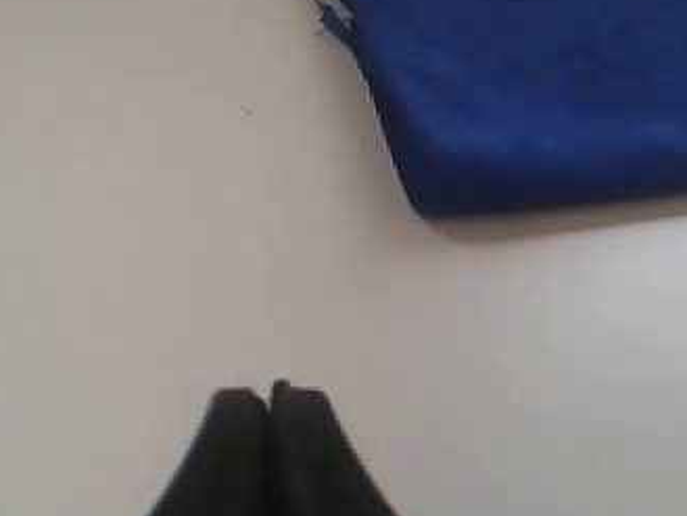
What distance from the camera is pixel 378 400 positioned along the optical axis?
378 mm

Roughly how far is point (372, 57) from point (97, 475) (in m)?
0.23

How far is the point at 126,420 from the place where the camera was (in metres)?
0.36

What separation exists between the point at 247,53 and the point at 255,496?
40.8 cm

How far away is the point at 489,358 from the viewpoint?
397 mm

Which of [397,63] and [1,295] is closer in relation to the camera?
[1,295]

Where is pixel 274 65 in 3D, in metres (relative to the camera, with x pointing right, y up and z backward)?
(-0.032, 0.091, -0.479)

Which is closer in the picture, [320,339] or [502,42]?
[320,339]

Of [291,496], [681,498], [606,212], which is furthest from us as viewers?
[606,212]

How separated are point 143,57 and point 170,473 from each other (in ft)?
0.69

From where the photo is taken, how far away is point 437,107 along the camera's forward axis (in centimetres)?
45.0

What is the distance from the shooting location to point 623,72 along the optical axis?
48.5cm

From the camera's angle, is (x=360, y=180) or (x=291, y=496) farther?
(x=360, y=180)

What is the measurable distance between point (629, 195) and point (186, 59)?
207mm

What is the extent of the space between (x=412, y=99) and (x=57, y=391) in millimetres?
197

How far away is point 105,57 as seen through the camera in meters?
0.47

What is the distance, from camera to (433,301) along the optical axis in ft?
1.34

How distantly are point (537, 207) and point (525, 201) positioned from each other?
0.01 m

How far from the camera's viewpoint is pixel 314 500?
0.09 metres

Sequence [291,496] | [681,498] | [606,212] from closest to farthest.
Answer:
[291,496]
[681,498]
[606,212]

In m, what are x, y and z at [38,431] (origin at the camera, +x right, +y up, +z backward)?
(-0.104, -0.059, -0.349)

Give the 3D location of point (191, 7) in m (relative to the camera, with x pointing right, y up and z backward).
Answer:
(-0.075, 0.124, -0.497)

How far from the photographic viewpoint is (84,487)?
34.0 centimetres
